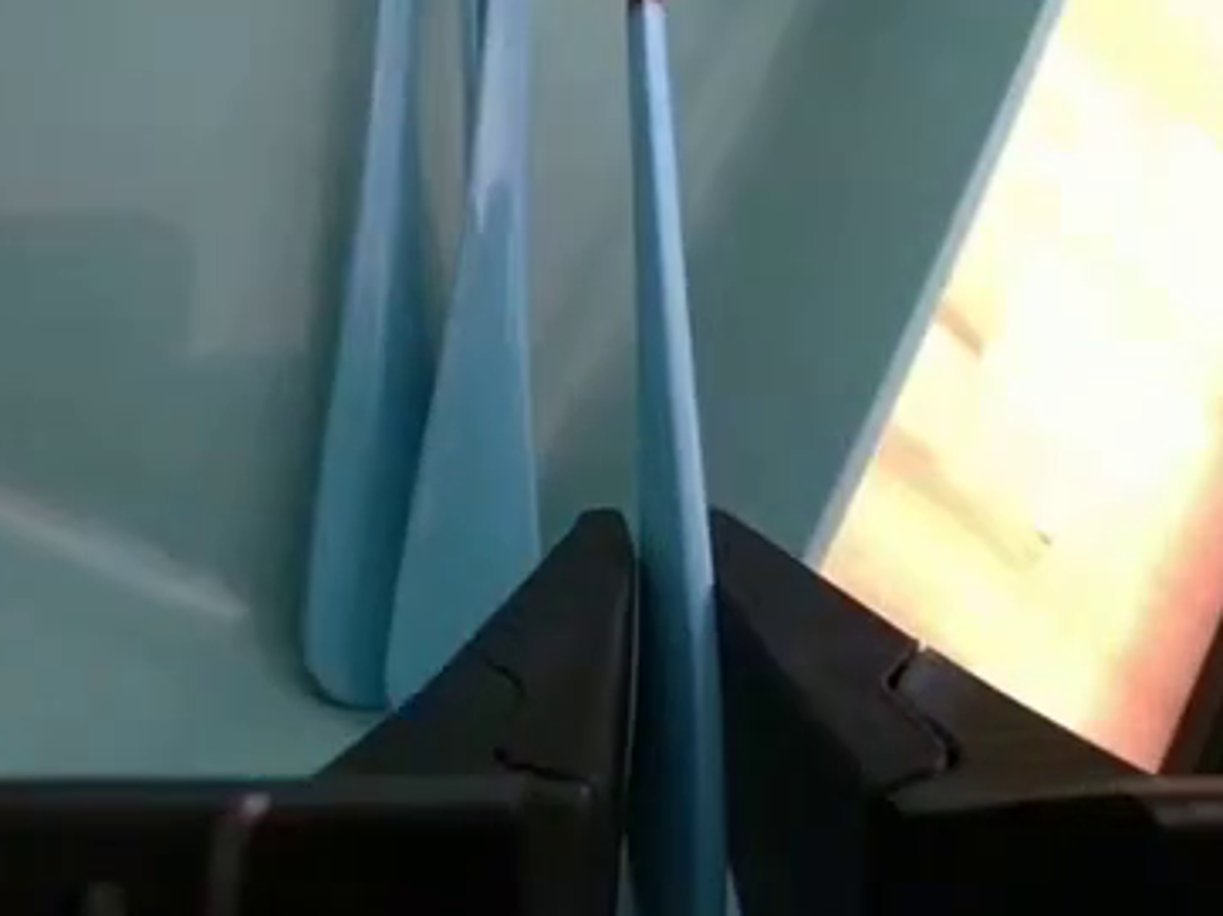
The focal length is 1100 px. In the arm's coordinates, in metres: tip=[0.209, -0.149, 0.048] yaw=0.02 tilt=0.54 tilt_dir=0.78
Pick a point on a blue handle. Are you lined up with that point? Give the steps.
Blue handle: pixel (667, 542)
Where the gripper would land: (510, 492)
Offset right in the image ≈ -0.010 m (as if seen from straight overhead; perspective puts the point's pixel right of the landing spot)
Offset up in the image ≈ 0.003 m
Image right, in the arm's axes = (cos(yaw), sin(yaw)) = (cos(0.02), sin(0.02)) = (1.000, 0.020)
Image up, in the arm's axes = (-sin(yaw), cos(yaw)) = (-0.020, 1.000)
Move = offset right × image right + offset up × image up = -0.010 × (1.000, 0.020) + 0.003 × (-0.020, 1.000) = (-0.010, 0.003) m
Target = tip + move = (0.209, -0.149) + (-0.010, 0.003) = (0.199, -0.146) m
Distance to move = √((-0.010)² + 0.003²) = 0.010 m
Lined up (within 0.02 m)? 0.010 < 0.02, so yes
